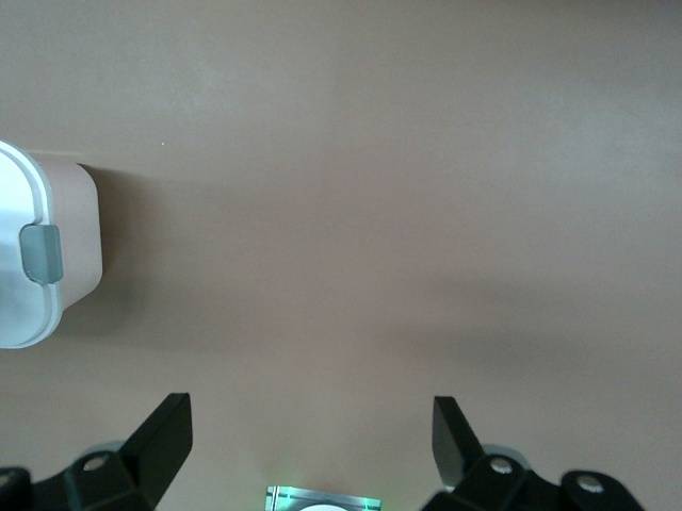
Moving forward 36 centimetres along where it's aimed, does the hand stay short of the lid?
no

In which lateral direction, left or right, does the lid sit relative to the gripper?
To grasp the lid, the jaws have to slide left.

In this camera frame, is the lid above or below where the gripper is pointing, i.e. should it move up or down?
To be aimed dead at the lid, I should move in my camera view up.

